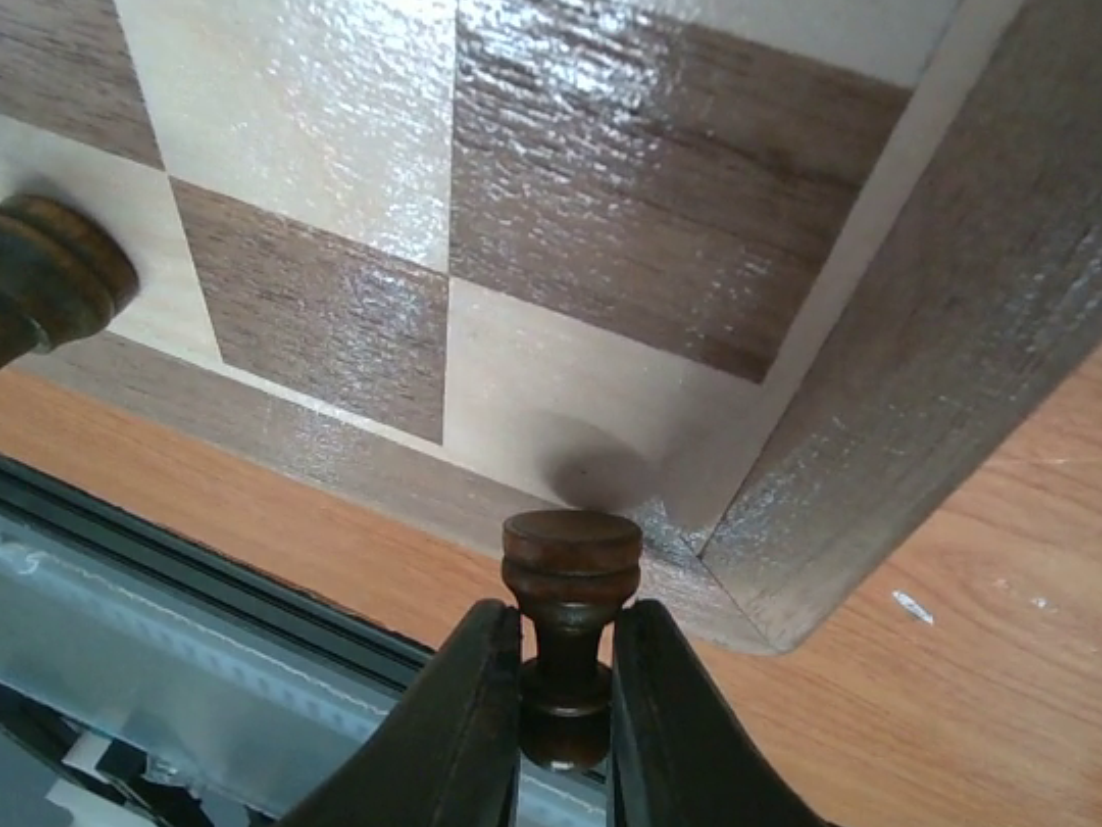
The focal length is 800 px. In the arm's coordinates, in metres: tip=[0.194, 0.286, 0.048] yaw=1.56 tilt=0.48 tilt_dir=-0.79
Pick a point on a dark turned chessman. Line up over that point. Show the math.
Dark turned chessman: pixel (41, 278)
Where the gripper would land: (576, 627)
Error right in the picture: about -0.061 m
Error up in the picture: about 0.037 m
Picture right, in the arm's axes = (cos(yaw), sin(yaw)) = (cos(1.56), sin(1.56)) = (0.011, 1.000)
Picture up, in the arm's axes = (-sin(yaw), cos(yaw)) = (-1.000, 0.011)
Move = error right * picture right + error up * picture up = -0.061 * (0.011, 1.000) + 0.037 * (-1.000, 0.011) = (-0.038, -0.061) m
Target = tip + move = (0.194, 0.286) + (-0.038, -0.061) = (0.156, 0.225) m
Distance to move = sqrt((-0.038)^2 + (-0.061)^2) = 0.072 m
Lined up before moving (within 0.02 m)? 0.072 >= 0.02, so no
